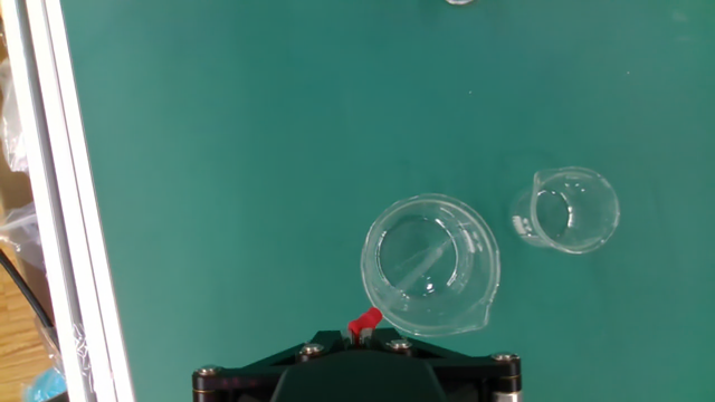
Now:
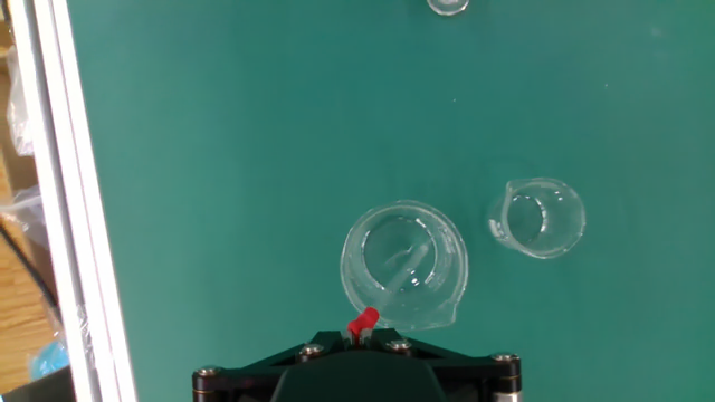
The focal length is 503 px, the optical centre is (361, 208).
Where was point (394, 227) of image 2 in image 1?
[412, 227]
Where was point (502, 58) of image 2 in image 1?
[520, 44]
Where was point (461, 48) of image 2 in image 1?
[477, 35]
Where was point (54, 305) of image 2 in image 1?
[49, 325]
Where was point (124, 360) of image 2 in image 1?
[125, 380]
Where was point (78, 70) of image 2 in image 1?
[72, 72]
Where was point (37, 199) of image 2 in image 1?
[31, 218]
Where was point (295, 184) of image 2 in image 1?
[306, 184]
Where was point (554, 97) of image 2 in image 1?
[578, 83]
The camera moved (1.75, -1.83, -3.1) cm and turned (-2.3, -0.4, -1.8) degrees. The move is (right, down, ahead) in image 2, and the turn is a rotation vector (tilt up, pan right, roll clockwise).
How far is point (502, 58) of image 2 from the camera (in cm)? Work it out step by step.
Same point in image 1: (520, 44)
Lens distortion: small
Without the rotation = (520, 44) rotated by (2.3, 0.4, 1.8) degrees = (532, 26)
Disparity in y = 26 - 58 = -32 px
Pixels from centre = 26 - 208 = -182 px
Depth = (focal length × move down - pixels from centre × move ahead) / disparity = (503 × (-1.83) - (-182) × (-3.1)) / (-32) = (-920.49 - 564.2) / (-32) = -1484.69 / (-32) = 46.4 cm
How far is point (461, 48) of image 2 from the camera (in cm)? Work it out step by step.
Same point in image 1: (477, 35)
Lens distortion: small
Without the rotation = (477, 35) rotated by (2.3, 0.4, 1.8) degrees = (488, 16)
Disparity in y = 16 - 48 = -32 px
Pixels from centre = 16 - 208 = -192 px
Depth = (focal length × move down - pixels from centre × move ahead) / disparity = (503 × (-1.83) - (-192) × (-3.1)) / (-32) = (-920.49 - 595.2) / (-32) = -1515.69 / (-32) = 47.4 cm
